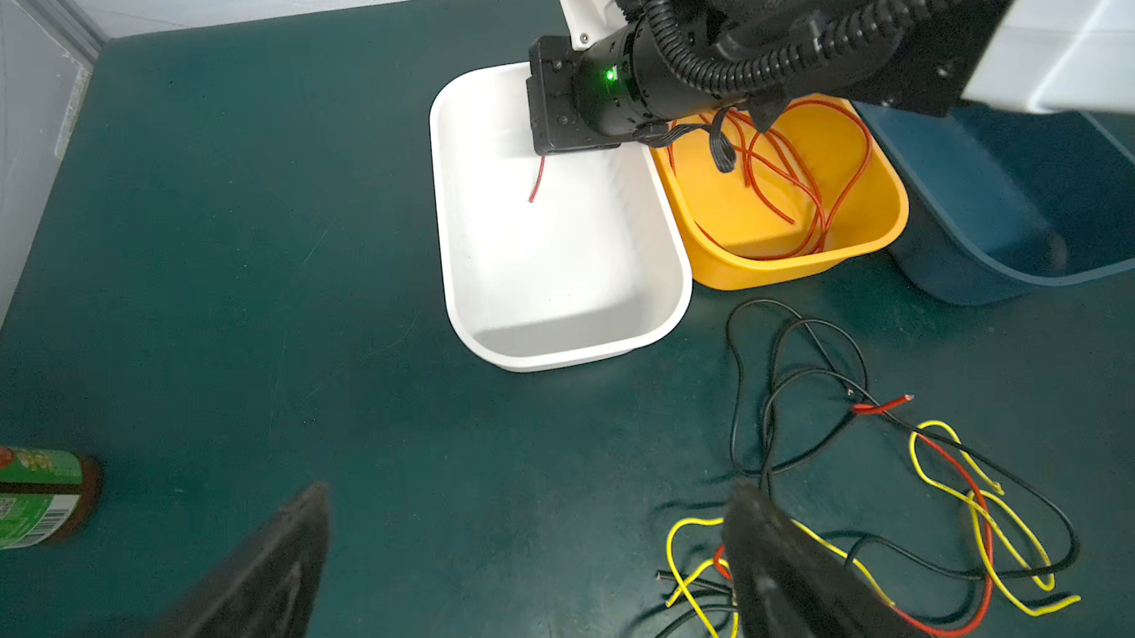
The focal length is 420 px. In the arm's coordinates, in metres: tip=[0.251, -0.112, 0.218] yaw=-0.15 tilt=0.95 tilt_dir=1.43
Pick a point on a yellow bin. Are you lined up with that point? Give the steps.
Yellow bin: pixel (717, 206)
Going straight down, the gripper lands at: (525, 508)
Gap right in the picture ≈ 0.173 m
Gap up in the picture ≈ 0.219 m
Picture right, in the arm's axes = (cos(yaw), sin(yaw)) = (cos(-0.15), sin(-0.15)) = (0.989, -0.149)
Picture up, in the arm's axes = (-sin(yaw), cos(yaw)) = (0.149, 0.989)
Move = gap right × picture right + gap up × picture up = 0.173 × (0.989, -0.149) + 0.219 × (0.149, 0.989) = (0.204, 0.191) m
Goal = tip + move = (0.251, -0.112) + (0.204, 0.191) = (0.455, 0.079) m
Distance to move = √(0.204² + 0.191²) = 0.279 m
Lined up (within 0.02 m)? 0.279 ≥ 0.02, so no
